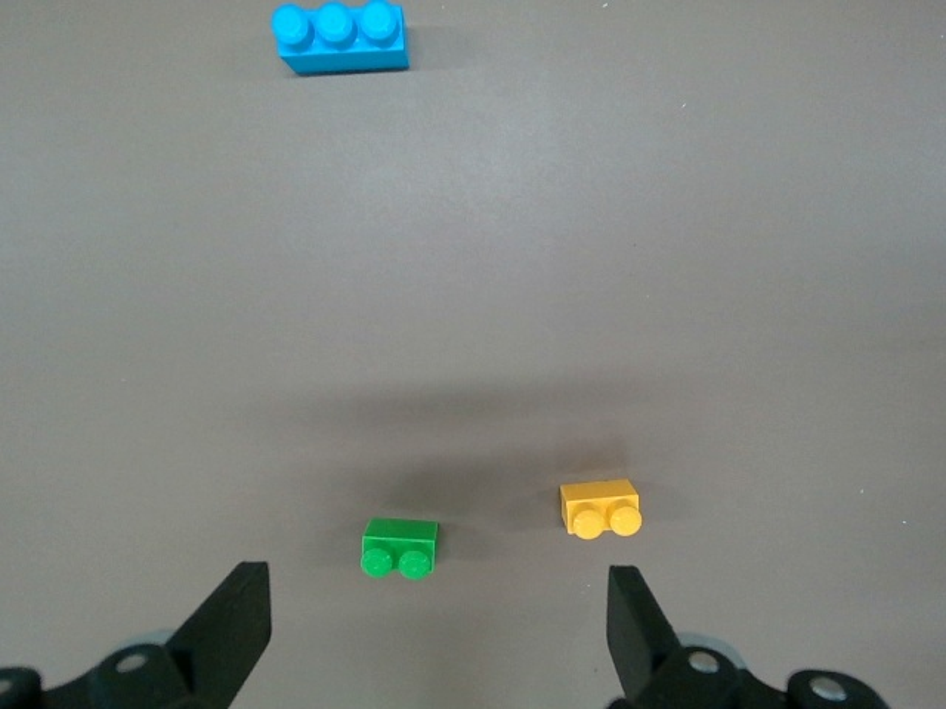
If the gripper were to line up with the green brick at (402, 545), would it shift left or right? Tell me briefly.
The green brick at (402, 545) lies to the gripper's left.

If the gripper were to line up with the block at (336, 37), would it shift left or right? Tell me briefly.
The block at (336, 37) lies to the gripper's left.

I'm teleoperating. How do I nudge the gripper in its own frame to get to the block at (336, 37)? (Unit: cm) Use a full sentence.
It's 9.2 cm left, 27.3 cm up and 27.1 cm forward in the gripper's frame.

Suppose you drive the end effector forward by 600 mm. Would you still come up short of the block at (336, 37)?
Nope

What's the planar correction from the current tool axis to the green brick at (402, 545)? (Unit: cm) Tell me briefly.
The gripper should go 5.4 cm left and 12.4 cm down.

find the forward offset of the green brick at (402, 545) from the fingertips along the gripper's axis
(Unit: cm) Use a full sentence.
Projected onto the approach axis, the distance from the fingertips to the green brick at (402, 545) comes to 31.4 cm.

